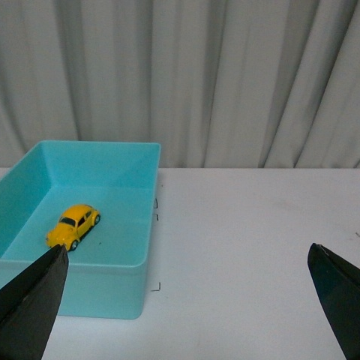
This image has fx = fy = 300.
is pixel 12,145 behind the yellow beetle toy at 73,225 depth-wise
Yes.
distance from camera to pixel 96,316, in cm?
About 35.0 cm.
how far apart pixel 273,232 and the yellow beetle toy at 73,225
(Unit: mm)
About 338 mm.
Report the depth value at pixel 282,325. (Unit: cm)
About 37.1 cm.
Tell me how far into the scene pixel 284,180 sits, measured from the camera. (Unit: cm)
About 65.1 cm.
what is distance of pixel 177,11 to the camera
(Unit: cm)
About 48.0 cm.
